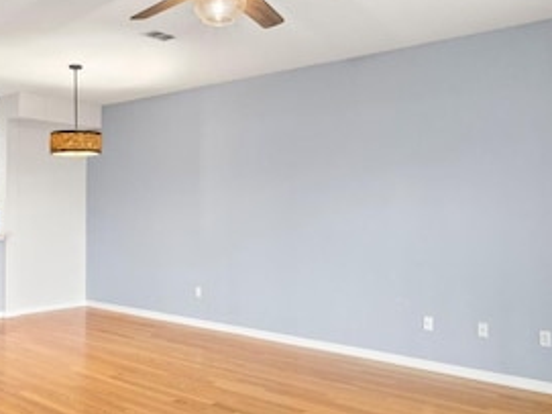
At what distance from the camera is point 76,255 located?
7515mm

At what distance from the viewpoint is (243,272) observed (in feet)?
20.8

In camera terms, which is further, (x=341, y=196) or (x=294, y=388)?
(x=341, y=196)

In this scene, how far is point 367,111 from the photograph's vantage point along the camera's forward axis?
567 centimetres

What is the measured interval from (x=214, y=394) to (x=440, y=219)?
8.05 feet

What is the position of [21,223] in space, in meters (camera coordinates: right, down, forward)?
(-3.23, 0.21, 6.74)

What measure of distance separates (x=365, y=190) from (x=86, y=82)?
3154 millimetres

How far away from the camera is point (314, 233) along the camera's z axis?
5911 mm

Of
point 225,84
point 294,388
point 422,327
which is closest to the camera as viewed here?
point 294,388

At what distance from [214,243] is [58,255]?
7.60ft

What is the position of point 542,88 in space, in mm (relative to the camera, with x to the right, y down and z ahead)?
(1914, -891, 4938)

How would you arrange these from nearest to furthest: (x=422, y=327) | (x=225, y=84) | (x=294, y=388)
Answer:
1. (x=294, y=388)
2. (x=422, y=327)
3. (x=225, y=84)

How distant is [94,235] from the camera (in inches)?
299

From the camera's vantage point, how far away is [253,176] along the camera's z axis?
6.32 meters

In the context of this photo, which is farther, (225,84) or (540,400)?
(225,84)

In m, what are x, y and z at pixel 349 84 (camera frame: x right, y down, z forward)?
(0.63, -1.16, 5.75)

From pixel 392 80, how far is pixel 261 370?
2819 millimetres

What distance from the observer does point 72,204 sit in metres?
7.48

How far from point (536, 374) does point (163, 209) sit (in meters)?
4.06

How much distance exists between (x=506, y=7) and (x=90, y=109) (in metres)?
4.99

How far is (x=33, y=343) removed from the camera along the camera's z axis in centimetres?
529

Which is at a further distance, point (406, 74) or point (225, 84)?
point (225, 84)

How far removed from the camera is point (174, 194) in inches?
272
